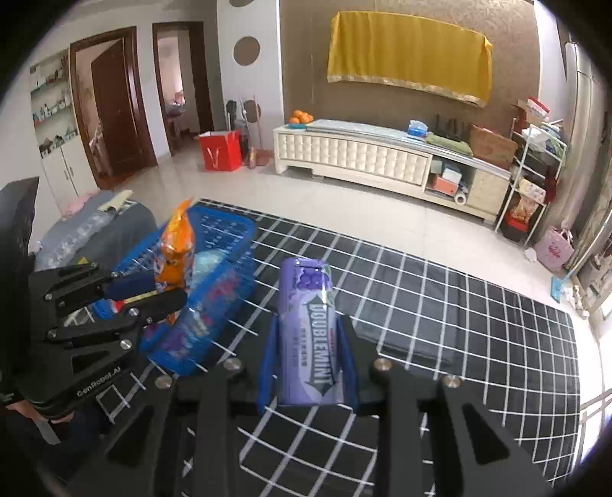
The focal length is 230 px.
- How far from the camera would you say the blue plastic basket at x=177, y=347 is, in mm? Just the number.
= 231
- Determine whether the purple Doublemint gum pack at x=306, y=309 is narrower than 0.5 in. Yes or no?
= No
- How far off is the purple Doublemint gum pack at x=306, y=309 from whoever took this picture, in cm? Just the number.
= 11.2
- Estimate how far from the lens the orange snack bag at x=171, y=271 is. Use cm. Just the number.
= 14.3
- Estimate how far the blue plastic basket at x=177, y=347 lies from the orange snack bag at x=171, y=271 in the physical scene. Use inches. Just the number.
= 5.6
